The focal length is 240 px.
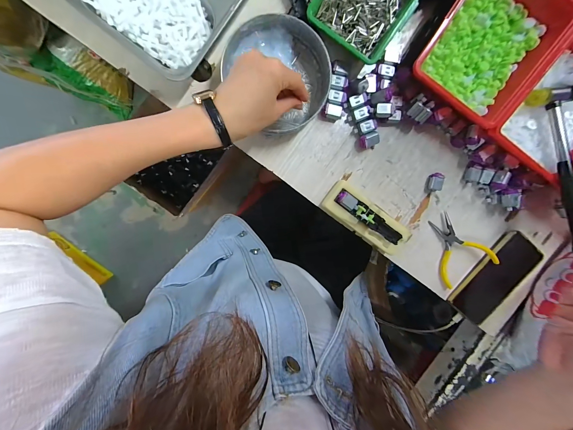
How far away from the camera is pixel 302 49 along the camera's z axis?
13.68 inches

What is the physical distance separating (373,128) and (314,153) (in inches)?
3.66

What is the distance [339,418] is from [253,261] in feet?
0.69

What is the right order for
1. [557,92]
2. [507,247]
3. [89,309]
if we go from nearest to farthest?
[89,309] < [557,92] < [507,247]

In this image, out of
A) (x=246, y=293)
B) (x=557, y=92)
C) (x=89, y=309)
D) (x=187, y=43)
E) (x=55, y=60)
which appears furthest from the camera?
(x=55, y=60)

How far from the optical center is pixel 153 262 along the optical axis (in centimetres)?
107.7

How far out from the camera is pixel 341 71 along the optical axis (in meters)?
0.34

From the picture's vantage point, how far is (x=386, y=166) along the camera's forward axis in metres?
0.38

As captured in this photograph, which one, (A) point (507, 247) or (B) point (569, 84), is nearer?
(B) point (569, 84)

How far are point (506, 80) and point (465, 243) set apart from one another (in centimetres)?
24.1

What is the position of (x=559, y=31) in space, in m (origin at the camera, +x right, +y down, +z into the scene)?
(0.349, -0.234, 0.310)

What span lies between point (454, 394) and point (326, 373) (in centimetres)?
41.8

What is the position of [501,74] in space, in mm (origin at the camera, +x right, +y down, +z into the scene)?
(306, -199, 345)

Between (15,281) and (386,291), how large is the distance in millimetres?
846

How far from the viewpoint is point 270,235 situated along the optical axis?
58.7cm

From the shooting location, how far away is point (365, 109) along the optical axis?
0.35m

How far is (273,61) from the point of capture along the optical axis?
0.23m

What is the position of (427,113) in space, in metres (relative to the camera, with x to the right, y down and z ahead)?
(0.202, -0.145, 0.346)

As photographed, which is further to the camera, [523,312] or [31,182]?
[523,312]

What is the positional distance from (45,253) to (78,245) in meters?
1.11

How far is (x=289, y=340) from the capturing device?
0.773 ft

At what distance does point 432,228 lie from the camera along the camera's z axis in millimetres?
404

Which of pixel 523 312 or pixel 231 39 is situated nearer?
pixel 231 39
